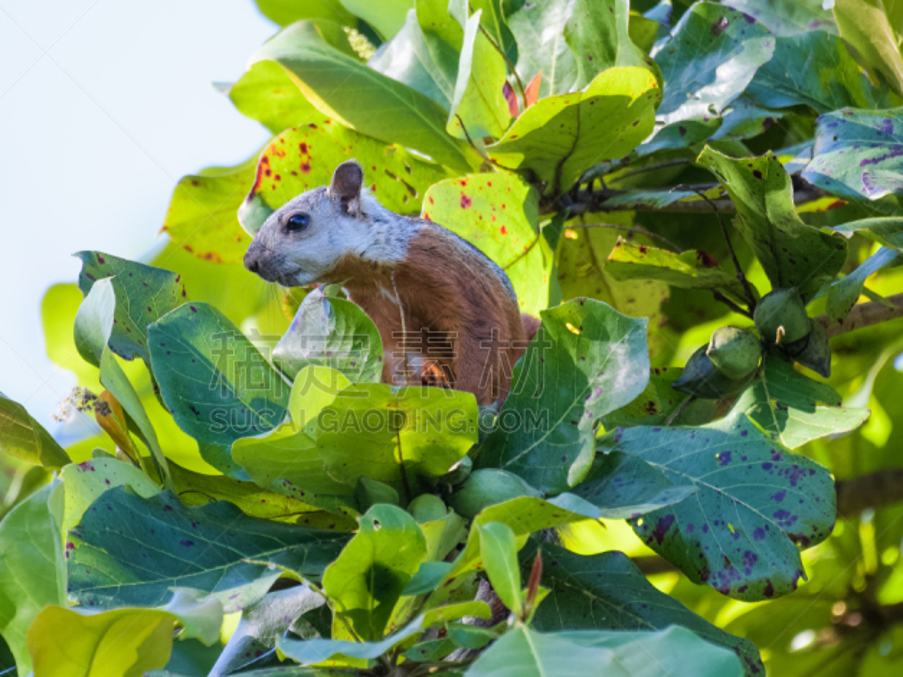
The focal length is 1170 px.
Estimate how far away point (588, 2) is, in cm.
84.9
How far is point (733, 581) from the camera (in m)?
0.610
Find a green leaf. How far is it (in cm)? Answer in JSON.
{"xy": [186, 552], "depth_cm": 58.7}
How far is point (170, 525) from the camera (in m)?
0.592
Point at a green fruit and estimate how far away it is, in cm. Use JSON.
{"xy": [487, 491], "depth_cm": 58.5}
